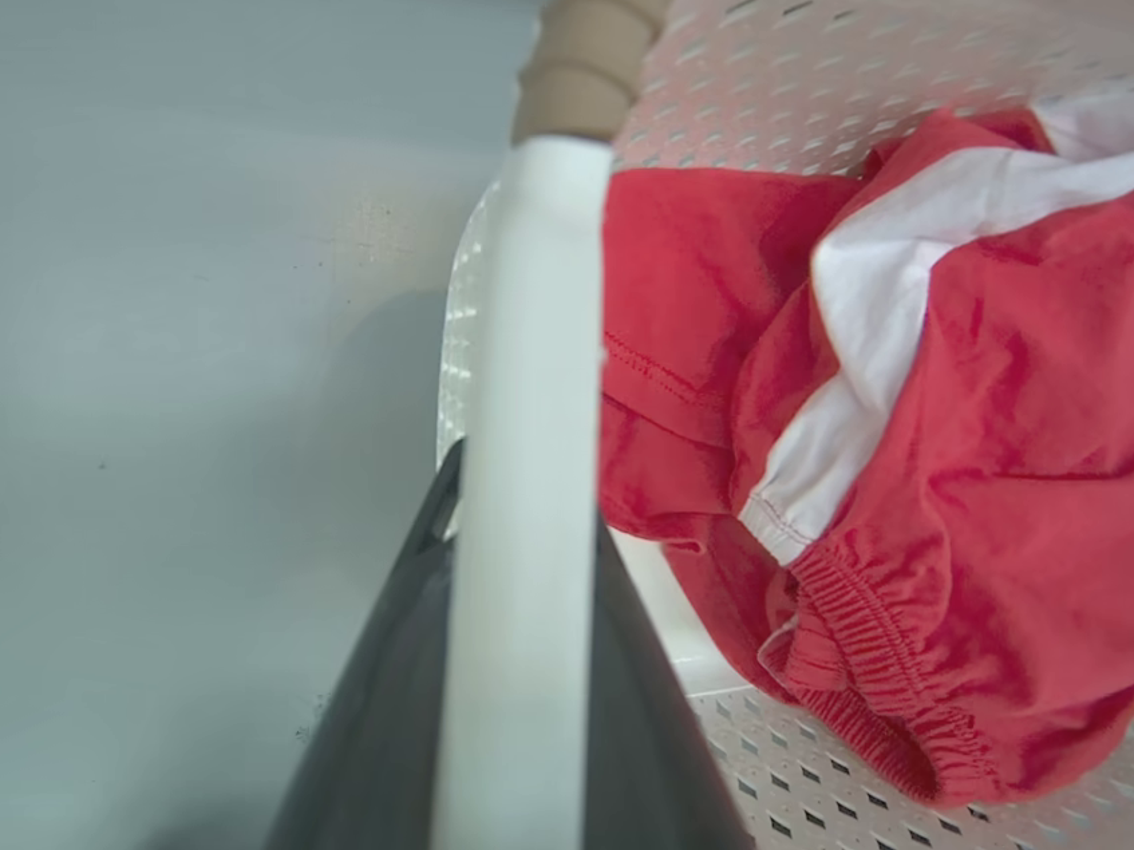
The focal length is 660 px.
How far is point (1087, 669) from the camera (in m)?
0.17
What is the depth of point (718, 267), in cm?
18.8
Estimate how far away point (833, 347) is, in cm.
17.0
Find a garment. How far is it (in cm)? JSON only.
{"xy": [904, 333], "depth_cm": 16.4}
